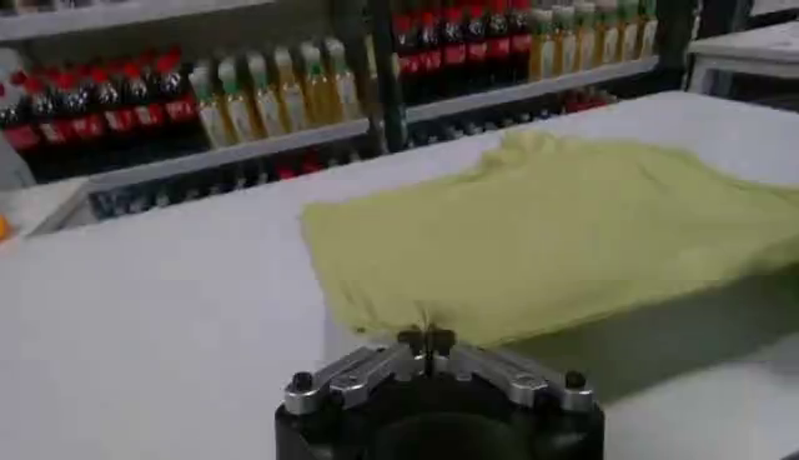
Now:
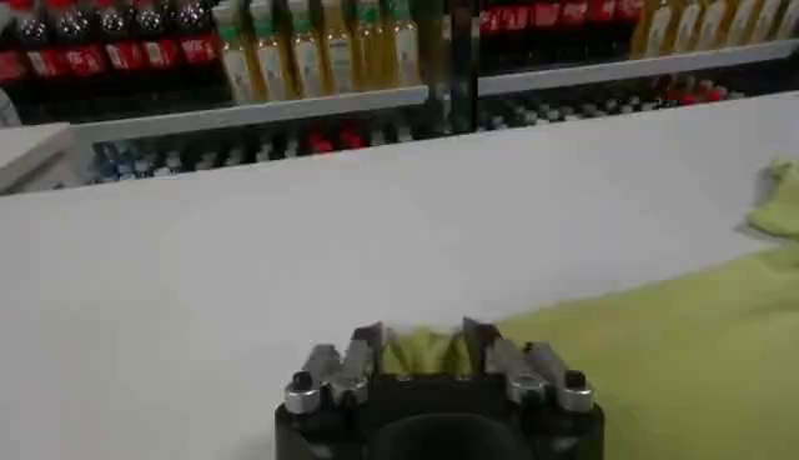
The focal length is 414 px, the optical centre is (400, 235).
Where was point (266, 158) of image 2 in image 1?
[241, 187]
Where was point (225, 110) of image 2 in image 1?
[204, 154]
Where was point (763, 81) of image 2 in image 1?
[642, 89]
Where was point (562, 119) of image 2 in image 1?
[483, 132]
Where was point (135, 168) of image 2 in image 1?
[129, 209]
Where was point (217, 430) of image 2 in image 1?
[233, 315]
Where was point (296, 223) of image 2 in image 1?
[266, 223]
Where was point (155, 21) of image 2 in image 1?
[143, 90]
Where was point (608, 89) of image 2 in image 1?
[521, 106]
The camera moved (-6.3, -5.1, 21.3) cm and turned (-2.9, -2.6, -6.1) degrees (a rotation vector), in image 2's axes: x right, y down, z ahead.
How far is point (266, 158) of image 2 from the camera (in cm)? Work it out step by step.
Same point in image 1: (241, 187)
Lens distortion: small
Corrected for the turn = (241, 187) rotated by (2.9, 2.6, 6.1) degrees = (268, 151)
Shift in y = 151 - 158 = -7 px, too small to triangulate
Depth: about 101.6 cm
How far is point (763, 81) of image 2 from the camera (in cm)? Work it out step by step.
Same point in image 1: (642, 89)
Lens distortion: small
Corrected for the turn = (642, 89) rotated by (2.9, 2.6, 6.1) degrees = (689, 89)
Shift in x = 689 - 763 = -74 px
Pixels from centre = 689 - 400 = 289 px
Depth = (focal length * move right - pixels from centre * move ahead) / shift = (414 * (-6.3) - 289 * 21.3) / (-74) = (-2608.2 - 6155.7) / (-74) = -8763.9 / (-74) = 118.4 cm
